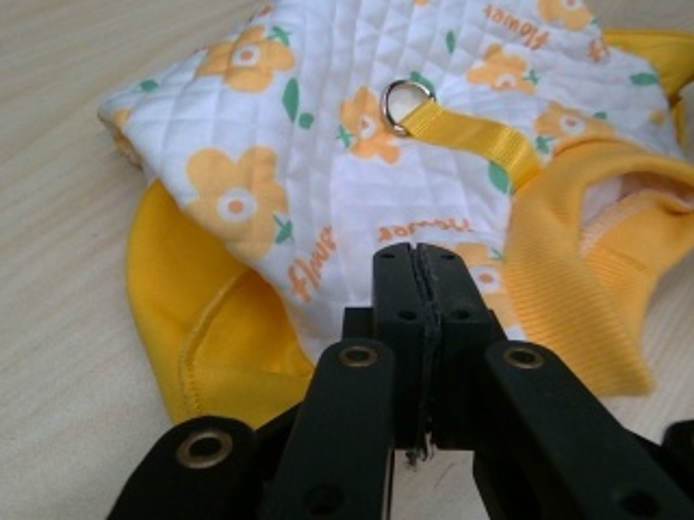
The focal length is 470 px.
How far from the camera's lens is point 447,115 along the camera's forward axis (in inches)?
6.75

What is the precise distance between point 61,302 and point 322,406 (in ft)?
0.378

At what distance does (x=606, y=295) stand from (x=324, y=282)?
0.205 feet

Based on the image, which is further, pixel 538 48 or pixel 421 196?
pixel 538 48

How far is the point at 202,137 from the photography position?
4.35 inches

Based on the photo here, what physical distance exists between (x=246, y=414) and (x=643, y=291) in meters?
0.125

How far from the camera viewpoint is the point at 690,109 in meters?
0.232

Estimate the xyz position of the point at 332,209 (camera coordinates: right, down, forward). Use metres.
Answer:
(-0.004, -0.014, 0.134)

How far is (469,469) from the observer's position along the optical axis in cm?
13.3

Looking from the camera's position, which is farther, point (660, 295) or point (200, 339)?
point (660, 295)

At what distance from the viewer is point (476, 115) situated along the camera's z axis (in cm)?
16.9

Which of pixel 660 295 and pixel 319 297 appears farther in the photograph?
pixel 660 295

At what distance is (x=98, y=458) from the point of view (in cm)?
12.4

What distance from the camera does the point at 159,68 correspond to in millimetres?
195

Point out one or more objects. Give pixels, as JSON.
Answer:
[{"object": "metal ring", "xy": [406, 102]}]

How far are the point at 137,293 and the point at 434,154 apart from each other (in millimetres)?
100

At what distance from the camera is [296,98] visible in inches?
5.46

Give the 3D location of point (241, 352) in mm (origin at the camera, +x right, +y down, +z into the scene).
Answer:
(-25, 23, 116)
